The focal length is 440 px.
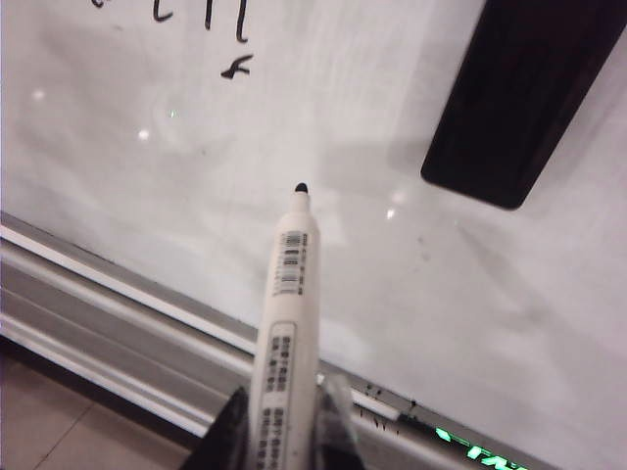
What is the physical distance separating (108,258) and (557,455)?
0.399m

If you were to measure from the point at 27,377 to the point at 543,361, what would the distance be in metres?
1.506

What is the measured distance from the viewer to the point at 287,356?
9.8cm

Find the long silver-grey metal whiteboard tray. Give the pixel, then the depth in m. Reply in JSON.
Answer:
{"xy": [108, 303], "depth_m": 0.406}

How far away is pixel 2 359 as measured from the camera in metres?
1.354

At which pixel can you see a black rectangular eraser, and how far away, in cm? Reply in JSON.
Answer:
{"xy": [520, 99], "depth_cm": 18.2}

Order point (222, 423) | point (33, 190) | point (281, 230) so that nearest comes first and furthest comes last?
point (222, 423)
point (281, 230)
point (33, 190)

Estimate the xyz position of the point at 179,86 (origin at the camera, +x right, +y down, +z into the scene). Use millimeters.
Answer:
(-83, -87, 266)

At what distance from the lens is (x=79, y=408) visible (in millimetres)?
1310

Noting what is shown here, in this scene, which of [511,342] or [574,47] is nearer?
[574,47]

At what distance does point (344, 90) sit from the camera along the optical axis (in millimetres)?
233

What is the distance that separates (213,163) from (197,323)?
17.0 centimetres

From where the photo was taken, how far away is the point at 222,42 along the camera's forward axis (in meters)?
0.241

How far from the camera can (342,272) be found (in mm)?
306

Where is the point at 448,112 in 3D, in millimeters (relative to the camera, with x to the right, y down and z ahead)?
(59, -55, 203)

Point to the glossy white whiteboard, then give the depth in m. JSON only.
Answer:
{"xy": [324, 137], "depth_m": 0.252}

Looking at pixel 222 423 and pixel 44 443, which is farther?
pixel 44 443

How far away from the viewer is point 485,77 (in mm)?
185

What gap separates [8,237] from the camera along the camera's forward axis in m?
0.413

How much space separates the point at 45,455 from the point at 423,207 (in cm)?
137.4
